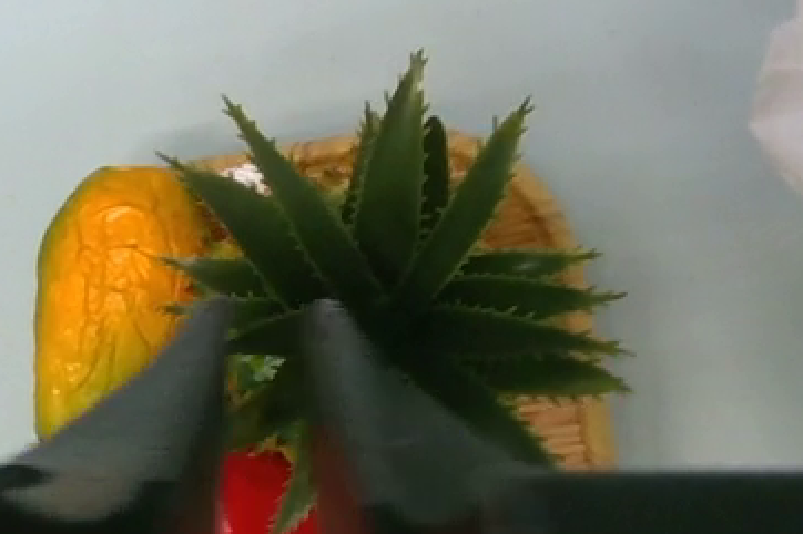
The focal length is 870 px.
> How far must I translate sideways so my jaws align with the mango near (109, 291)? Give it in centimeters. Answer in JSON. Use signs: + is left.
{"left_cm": 5.3}
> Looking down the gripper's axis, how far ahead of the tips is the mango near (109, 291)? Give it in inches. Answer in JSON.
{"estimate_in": 3.2}
